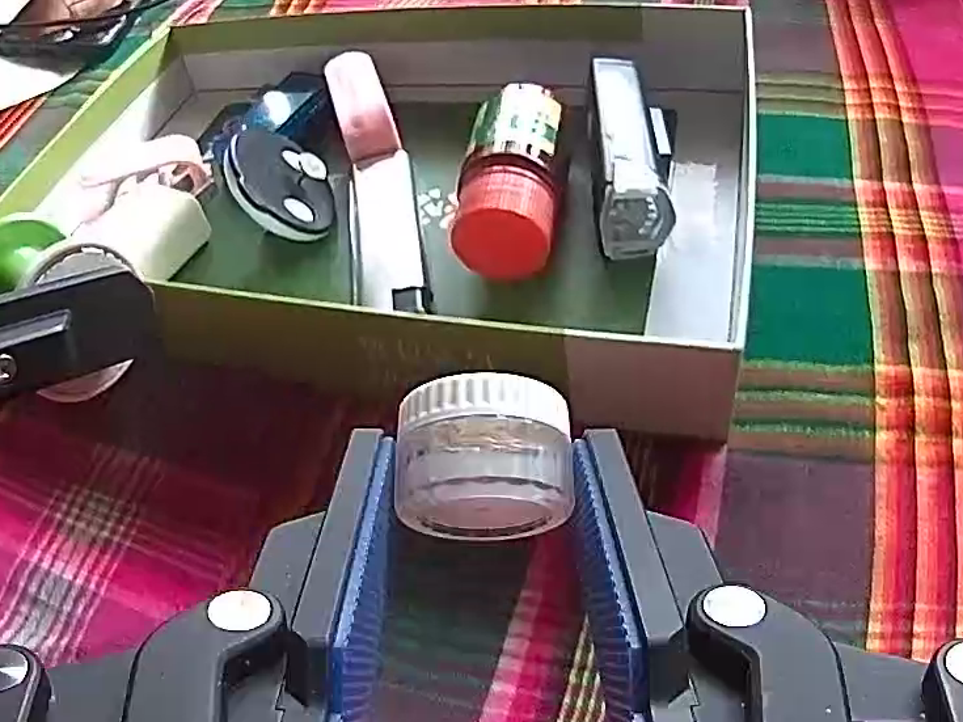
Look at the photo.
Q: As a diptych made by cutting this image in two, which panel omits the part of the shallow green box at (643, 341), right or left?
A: Left.
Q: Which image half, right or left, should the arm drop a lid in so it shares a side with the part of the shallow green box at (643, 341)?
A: Right.
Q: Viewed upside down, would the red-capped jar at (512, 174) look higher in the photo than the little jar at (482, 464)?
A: No.
